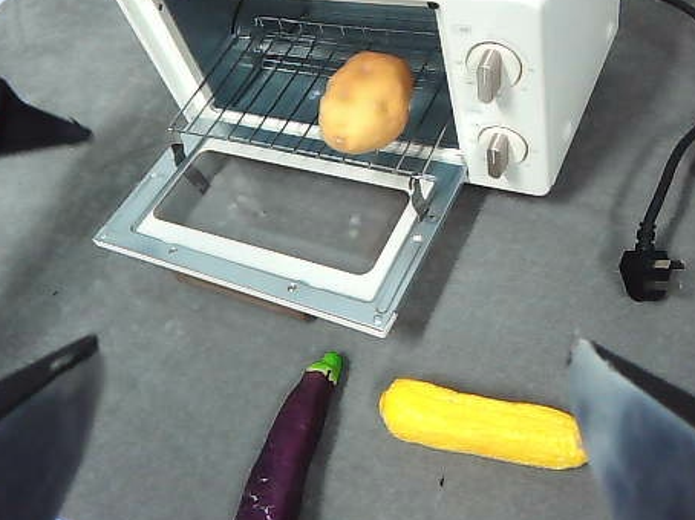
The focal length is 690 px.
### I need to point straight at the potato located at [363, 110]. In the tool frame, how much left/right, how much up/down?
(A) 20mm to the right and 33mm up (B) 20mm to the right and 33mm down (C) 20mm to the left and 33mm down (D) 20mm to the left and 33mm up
B

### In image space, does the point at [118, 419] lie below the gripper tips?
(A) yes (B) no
A

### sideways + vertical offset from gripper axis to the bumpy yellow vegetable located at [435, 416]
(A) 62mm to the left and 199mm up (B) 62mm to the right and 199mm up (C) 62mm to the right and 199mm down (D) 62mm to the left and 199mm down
C

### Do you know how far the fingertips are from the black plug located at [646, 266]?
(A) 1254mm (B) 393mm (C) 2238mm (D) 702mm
B

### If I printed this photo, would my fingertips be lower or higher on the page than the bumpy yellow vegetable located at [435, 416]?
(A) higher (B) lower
A

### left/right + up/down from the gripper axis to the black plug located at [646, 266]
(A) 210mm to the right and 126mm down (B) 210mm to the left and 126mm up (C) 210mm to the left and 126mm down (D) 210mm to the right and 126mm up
A

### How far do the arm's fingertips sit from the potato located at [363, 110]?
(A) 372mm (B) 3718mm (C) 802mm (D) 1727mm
A

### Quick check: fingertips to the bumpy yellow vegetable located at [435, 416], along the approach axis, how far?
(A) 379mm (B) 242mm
B

